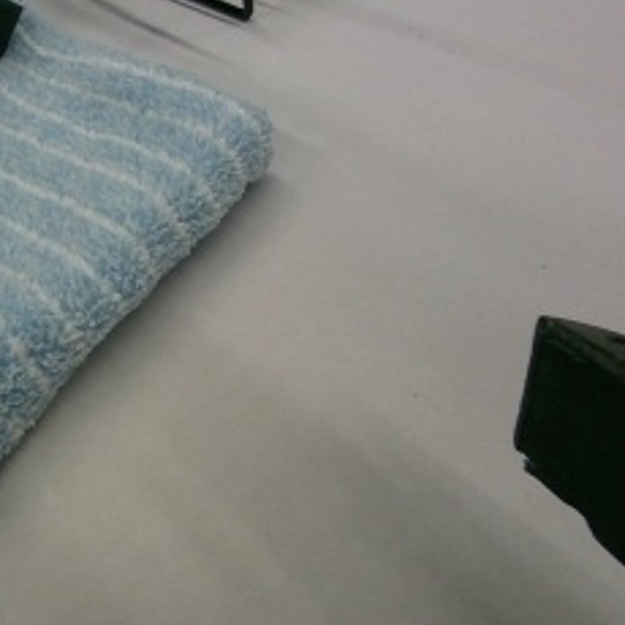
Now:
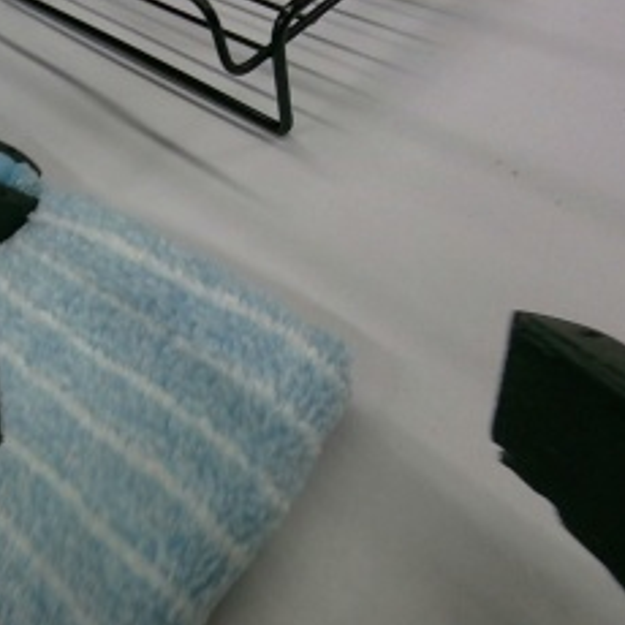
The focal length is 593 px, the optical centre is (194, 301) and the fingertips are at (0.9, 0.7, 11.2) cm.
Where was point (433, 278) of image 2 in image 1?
[350, 102]
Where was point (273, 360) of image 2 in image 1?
[213, 114]
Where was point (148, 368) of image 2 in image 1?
[126, 132]
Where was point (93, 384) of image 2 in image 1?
[87, 147]
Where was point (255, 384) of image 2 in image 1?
[199, 128]
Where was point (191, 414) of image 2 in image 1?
[154, 152]
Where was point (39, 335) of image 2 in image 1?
[48, 126]
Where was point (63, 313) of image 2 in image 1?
[66, 112]
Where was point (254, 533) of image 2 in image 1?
[193, 217]
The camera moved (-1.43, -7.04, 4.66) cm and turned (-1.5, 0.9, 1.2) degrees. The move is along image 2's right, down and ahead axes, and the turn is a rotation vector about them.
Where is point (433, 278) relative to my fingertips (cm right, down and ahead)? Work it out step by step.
Match in image 1: (350, 102)
Lens distortion: small
Corrected for the turn = (350, 102) rotated by (1.5, -0.9, -1.2) degrees = (337, 82)
Disparity in y = 82 - 278 = -196 px
Pixels from centre = 82 - 301 = -219 px
Depth = (focal length * move down - pixels from centre * move ahead) / disparity = (593 * (-7.04) - (-219) * 4.66) / (-196) = (-4174.72 - (-1020.54)) / (-196) = -3154.18 / (-196) = 16.1 cm
Right of the camera = (x - centre x) * depth / focal length = (433 - 194) * 16.1 / 593 = 6.5 cm
Down from the camera = (y - centre y) * depth / focal length = (278 - 301) * 16.1 / 593 = -0.6 cm
From the fingertips = (right, down, depth) - fingertips = (6.5, -0.6, 16.1) - (0.9, 0.7, 11.2) = (5.6, -1.3, 4.9) cm
Is that point where the fingertips would close? no
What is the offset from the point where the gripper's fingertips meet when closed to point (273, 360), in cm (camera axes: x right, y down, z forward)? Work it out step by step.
Match in image 1: (213, 114)
Lens distortion: small
Corrected for the turn = (213, 114) rotated by (1.5, -0.9, -1.2) degrees = (200, 97)
Disparity in y = 97 - 360 = -263 px
Pixels from centre = 97 - 301 = -204 px
Depth = (focal length * move down - pixels from centre * move ahead) / disparity = (593 * (-7.04) - (-204) * 4.66) / (-263) = (-4174.72 - (-950.64)) / (-263) = -3224.08 / (-263) = 12.3 cm
Right of the camera = (x - centre x) * depth / focal length = (273 - 194) * 12.3 / 593 = 1.6 cm
Down from the camera = (y - centre y) * depth / focal length = (360 - 301) * 12.3 / 593 = 1.2 cm
From the fingertips = (right, down, depth) - fingertips = (1.6, 1.2, 12.3) - (0.9, 0.7, 11.2) = (0.7, 0.5, 1.1) cm
Is that point where the fingertips would close? maybe
